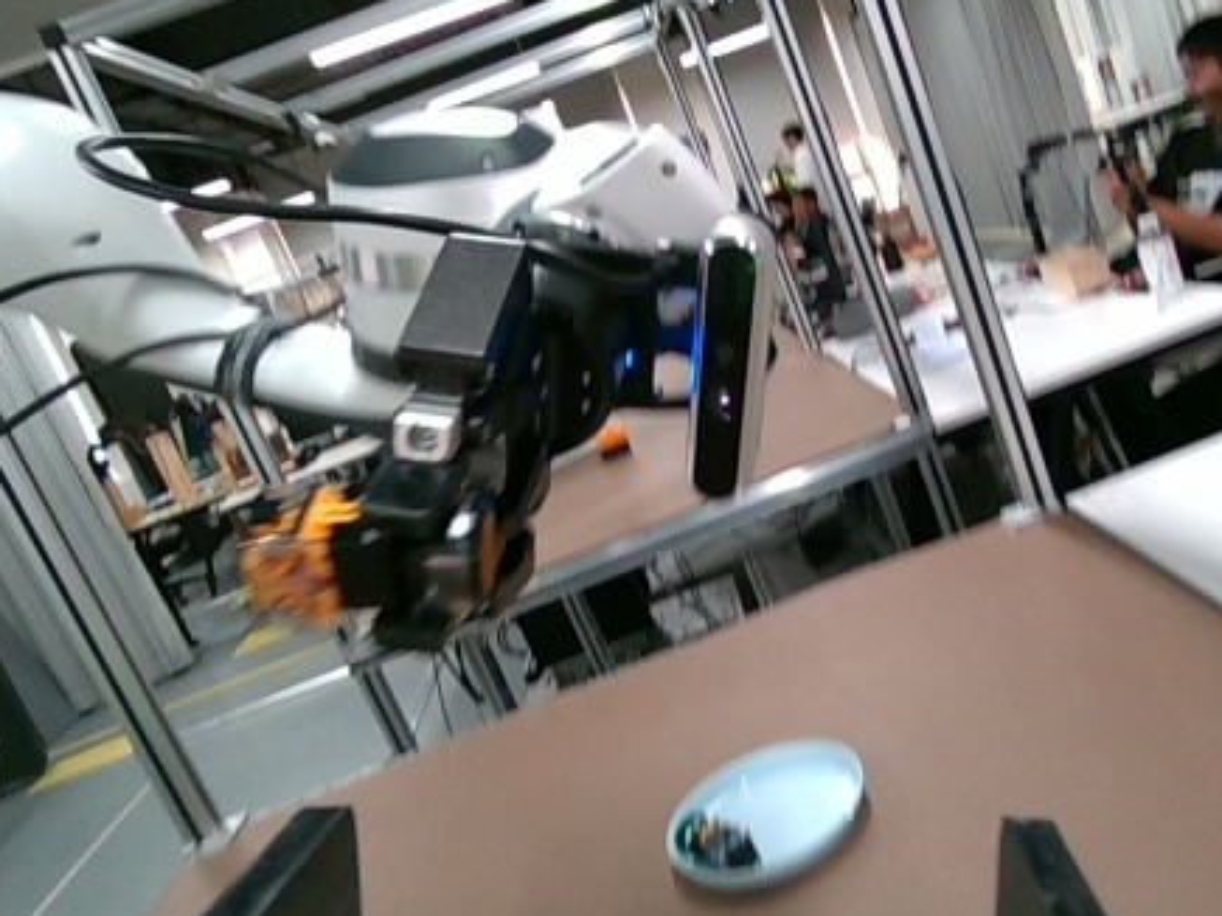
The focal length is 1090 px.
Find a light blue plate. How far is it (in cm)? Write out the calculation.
Position in the image: (793, 796)
Opposite edges: (671, 865), (860, 770)
Apparent size = sqrt((860 - 671)^2 + (865 - 770)^2) = 212 px
Physical size ≈ 17.5 cm
Depth = focal length * physical size / apparent size = 1090 * 17.5 / 212 = 90.0 cm
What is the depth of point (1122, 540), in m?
1.234
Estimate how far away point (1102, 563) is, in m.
1.207
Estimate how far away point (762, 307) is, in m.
0.383
